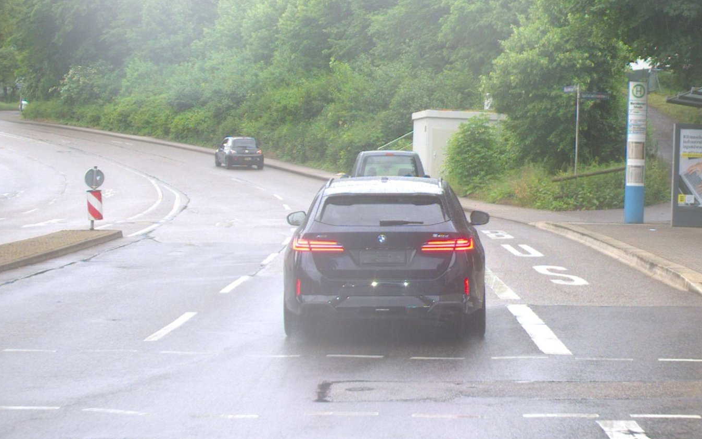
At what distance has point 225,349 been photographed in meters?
15.4

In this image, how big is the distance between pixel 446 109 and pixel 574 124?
1937 cm

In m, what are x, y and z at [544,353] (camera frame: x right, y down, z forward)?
(1.71, 1.18, 15.72)

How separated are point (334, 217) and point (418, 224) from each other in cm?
75

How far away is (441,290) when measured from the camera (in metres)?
15.5

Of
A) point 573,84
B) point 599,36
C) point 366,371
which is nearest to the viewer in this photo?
point 366,371

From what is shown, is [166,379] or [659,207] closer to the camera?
[166,379]

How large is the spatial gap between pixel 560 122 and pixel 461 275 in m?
38.9

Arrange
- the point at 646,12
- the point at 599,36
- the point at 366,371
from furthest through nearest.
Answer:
1. the point at 599,36
2. the point at 646,12
3. the point at 366,371

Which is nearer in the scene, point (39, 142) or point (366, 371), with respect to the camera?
point (366, 371)

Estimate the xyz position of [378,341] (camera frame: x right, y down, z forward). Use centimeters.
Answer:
(24, 106, 1559)

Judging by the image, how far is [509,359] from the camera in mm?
15457

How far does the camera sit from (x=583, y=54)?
5388 centimetres

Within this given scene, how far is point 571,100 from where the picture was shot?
5374cm

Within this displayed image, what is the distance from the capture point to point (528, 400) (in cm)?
1276

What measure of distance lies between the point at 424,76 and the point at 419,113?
4158 mm

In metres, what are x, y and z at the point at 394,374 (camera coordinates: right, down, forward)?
(0.38, 1.34, 15.50)

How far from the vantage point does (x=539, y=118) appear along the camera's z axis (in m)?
55.1

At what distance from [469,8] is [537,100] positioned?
20.2 meters

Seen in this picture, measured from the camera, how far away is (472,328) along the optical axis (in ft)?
52.1

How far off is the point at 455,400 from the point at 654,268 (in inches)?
615

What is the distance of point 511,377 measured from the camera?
14.6 m
